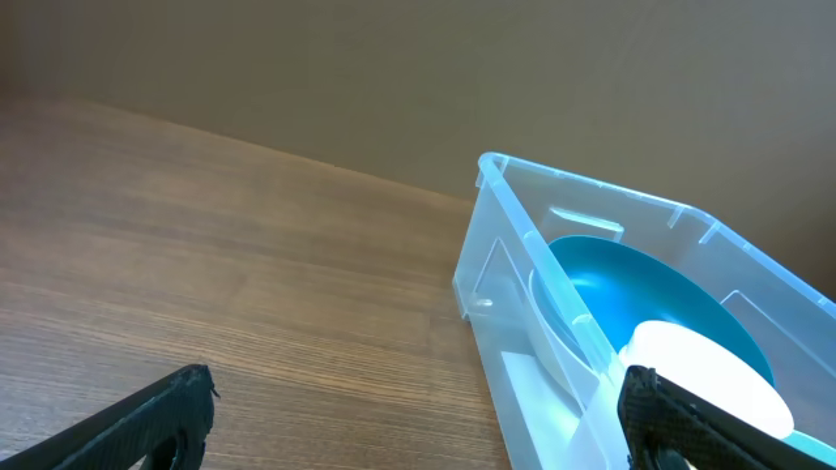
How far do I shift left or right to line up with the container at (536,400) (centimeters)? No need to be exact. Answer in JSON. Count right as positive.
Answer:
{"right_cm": 9}
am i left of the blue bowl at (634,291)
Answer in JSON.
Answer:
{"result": true}
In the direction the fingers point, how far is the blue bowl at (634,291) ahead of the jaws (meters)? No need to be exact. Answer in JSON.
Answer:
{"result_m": 0.30}
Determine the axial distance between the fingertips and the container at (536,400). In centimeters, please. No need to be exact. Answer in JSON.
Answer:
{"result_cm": 17}
